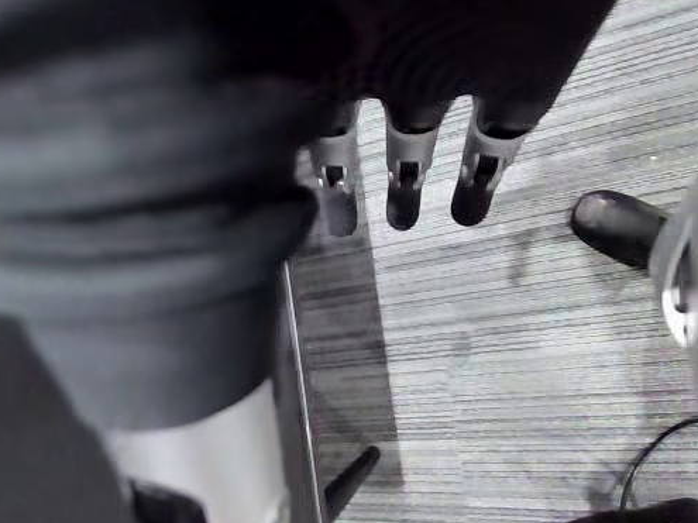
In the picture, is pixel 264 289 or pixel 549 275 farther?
pixel 549 275

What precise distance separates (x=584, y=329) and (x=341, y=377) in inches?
13.51

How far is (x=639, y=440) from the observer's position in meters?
0.486

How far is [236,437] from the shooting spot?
68 millimetres

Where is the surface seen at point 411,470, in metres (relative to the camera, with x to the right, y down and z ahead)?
(0.090, 0.301, 0.600)

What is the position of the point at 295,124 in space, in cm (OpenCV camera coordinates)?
(-0.7, -1.8, 5.6)

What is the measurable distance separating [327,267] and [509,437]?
1.143 ft

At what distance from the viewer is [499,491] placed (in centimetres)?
55.2

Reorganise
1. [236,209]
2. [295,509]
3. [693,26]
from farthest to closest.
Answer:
[693,26], [295,509], [236,209]

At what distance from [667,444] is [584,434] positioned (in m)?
0.089

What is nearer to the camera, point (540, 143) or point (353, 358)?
point (540, 143)

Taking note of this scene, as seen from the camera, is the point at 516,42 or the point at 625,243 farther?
the point at 625,243

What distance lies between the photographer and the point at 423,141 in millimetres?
132

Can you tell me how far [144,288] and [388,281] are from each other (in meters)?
0.561

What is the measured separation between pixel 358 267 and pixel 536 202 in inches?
10.16

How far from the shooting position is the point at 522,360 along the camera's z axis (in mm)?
538

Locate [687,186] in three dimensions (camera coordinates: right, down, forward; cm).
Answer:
(38.1, -8.4, 45.8)

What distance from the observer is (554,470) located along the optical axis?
52.5 centimetres

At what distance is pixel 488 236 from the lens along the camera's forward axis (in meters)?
0.552

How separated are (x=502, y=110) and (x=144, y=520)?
0.327 feet

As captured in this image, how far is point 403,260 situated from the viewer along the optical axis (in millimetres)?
599

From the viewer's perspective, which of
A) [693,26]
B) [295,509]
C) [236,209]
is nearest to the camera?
[236,209]

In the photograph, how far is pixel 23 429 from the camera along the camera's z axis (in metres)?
0.194
